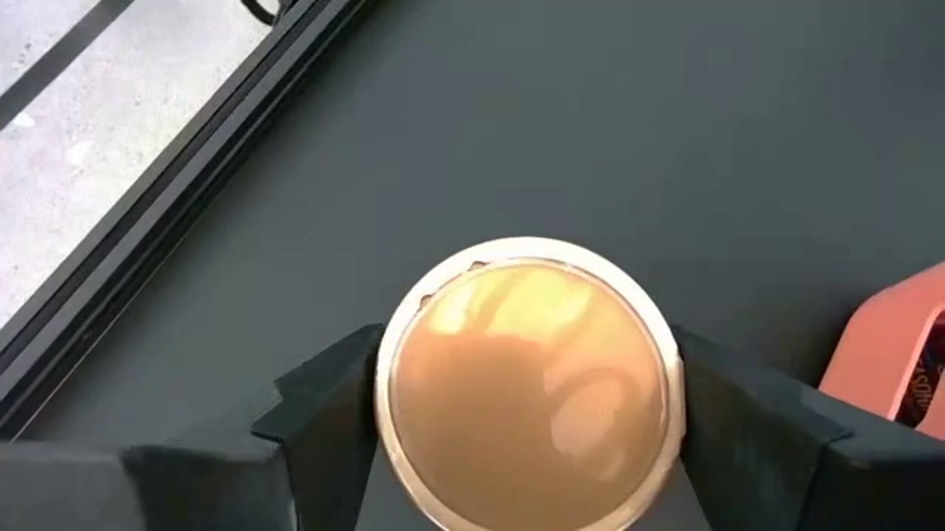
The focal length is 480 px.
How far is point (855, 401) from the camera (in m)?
0.16
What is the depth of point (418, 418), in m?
0.09
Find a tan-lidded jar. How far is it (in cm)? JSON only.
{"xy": [529, 412], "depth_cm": 8.5}
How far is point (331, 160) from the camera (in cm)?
21.4
